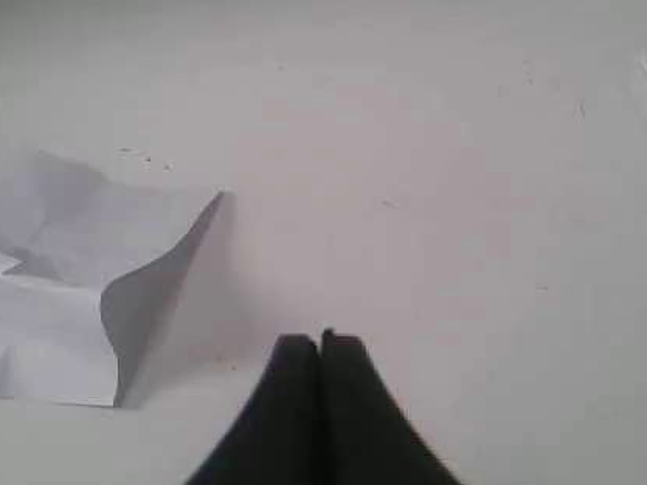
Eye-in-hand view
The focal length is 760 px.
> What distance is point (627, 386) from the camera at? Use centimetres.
Roughly 27.5 centimetres.
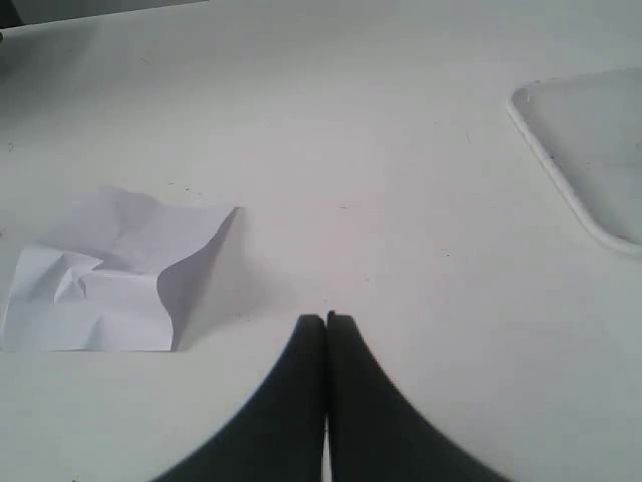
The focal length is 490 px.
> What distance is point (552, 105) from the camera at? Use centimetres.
Roughly 40.5 centimetres.
